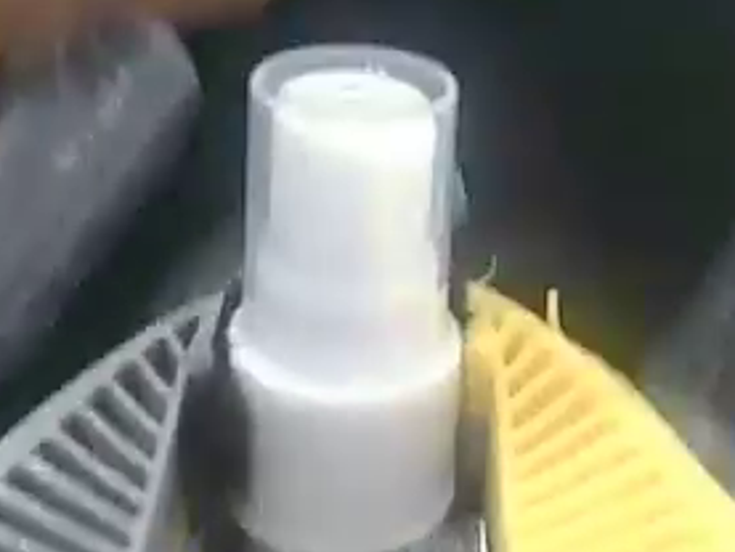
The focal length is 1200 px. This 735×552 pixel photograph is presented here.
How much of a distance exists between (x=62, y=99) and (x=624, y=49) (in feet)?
0.781

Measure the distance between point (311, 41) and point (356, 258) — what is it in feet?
0.875

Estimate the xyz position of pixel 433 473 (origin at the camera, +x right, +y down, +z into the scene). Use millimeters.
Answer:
(7, 19, 120)

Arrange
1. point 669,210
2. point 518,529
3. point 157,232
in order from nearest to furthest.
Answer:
point 518,529 < point 157,232 < point 669,210

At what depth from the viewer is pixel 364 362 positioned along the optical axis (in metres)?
0.114

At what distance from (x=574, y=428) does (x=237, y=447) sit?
0.109 feet

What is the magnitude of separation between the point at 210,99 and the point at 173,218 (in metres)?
0.041

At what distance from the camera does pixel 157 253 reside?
1.017 feet

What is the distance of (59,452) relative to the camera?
10.2 centimetres

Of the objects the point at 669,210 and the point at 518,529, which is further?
the point at 669,210

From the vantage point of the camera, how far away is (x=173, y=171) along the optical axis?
0.322 meters

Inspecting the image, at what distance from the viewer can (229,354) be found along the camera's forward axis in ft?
0.392

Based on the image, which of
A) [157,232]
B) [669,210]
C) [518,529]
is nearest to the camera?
[518,529]

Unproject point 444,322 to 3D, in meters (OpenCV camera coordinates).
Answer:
(0.008, 0.005, 0.120)

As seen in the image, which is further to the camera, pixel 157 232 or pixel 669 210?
pixel 669 210

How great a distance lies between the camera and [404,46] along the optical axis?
38.7 cm

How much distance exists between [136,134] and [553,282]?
0.493ft

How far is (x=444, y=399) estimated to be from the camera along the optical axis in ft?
0.386

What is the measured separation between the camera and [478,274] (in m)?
0.362

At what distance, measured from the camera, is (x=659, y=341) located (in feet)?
1.280

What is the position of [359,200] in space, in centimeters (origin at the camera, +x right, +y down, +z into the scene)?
(-0.1, -0.7, 10.8)

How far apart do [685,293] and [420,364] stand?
0.308 meters
